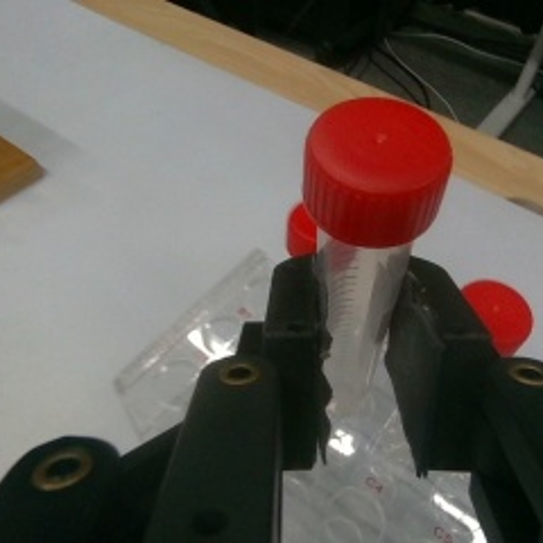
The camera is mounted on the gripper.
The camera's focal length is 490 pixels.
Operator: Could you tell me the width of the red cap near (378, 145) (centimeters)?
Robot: About 1.6 cm.
